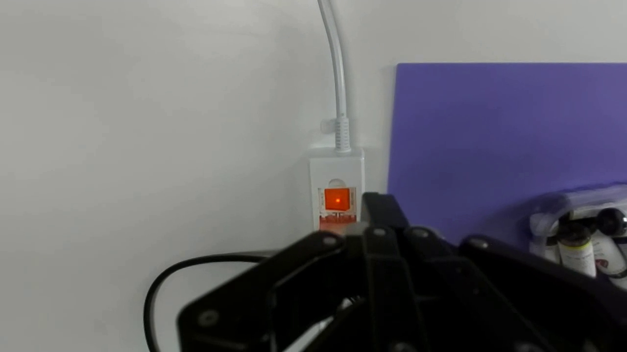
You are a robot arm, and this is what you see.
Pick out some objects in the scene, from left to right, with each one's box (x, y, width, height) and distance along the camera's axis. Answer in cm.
- black cable: [143, 254, 124, 98]; 41.0 cm
- white power strip: [309, 148, 56, 86]; 31.5 cm
- purple mat: [388, 64, 239, 184]; 33.0 cm
- clear plastic container: [529, 184, 98, 99]; 30.5 cm
- small bottle: [557, 222, 39, 55]; 30.9 cm
- small bottle: [591, 231, 36, 46]; 32.5 cm

